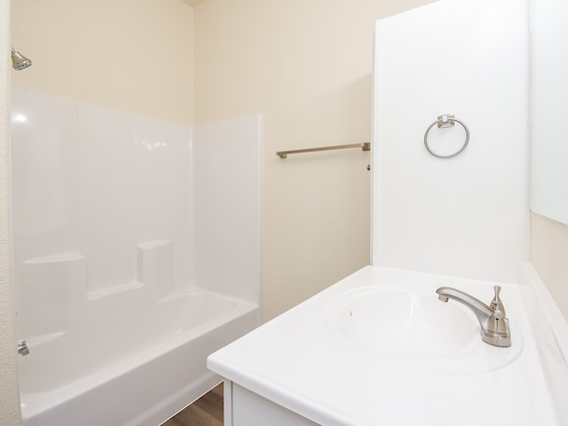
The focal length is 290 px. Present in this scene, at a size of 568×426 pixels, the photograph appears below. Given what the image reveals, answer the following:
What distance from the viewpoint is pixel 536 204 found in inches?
31.2

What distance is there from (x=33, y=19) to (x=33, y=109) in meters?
0.46

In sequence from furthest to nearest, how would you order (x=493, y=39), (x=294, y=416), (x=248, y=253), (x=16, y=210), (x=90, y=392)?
(x=248, y=253)
(x=16, y=210)
(x=90, y=392)
(x=493, y=39)
(x=294, y=416)

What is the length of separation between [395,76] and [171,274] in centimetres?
187

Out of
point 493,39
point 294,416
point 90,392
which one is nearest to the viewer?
point 294,416

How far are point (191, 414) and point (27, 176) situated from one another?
144 centimetres

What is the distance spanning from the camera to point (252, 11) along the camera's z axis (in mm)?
1886

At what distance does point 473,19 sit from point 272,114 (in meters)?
1.11

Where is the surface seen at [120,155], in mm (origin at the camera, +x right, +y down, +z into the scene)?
(-1024, -358, 1844)

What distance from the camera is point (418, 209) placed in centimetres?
107

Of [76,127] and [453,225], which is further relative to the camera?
[76,127]

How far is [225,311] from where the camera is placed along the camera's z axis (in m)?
1.97

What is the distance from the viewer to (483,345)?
570 millimetres

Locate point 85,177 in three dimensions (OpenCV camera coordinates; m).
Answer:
(-1.14, -0.20, 1.69)

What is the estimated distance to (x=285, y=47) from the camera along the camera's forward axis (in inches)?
68.8

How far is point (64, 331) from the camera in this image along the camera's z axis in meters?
1.60

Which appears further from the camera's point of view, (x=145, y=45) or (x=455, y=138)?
(x=145, y=45)

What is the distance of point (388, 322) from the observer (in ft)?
2.84

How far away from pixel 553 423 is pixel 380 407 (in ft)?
0.70

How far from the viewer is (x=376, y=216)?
1.16 m

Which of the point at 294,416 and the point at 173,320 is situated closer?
the point at 294,416

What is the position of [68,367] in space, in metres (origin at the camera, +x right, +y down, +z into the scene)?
(-1.13, 0.81, 1.55)

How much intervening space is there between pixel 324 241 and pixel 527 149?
1.00 meters
